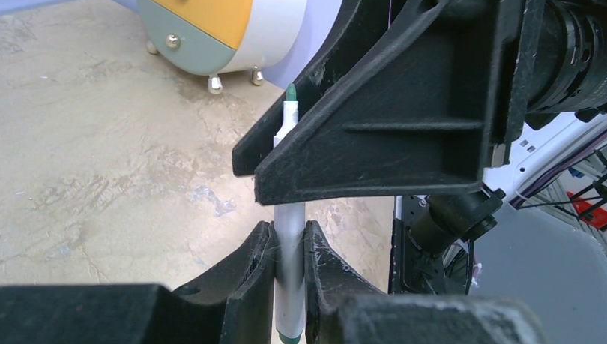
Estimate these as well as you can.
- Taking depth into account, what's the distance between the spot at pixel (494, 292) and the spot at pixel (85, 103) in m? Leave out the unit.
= 0.676
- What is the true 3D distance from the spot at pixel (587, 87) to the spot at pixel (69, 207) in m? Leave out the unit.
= 0.438
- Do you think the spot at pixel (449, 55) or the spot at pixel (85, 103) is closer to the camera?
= spot at pixel (449, 55)
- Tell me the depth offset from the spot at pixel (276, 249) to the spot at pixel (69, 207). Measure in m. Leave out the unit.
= 0.225
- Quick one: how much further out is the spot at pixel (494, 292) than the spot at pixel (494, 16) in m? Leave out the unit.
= 0.403
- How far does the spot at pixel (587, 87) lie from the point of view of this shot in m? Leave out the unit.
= 0.151
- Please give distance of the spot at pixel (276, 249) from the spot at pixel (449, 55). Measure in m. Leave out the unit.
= 0.093
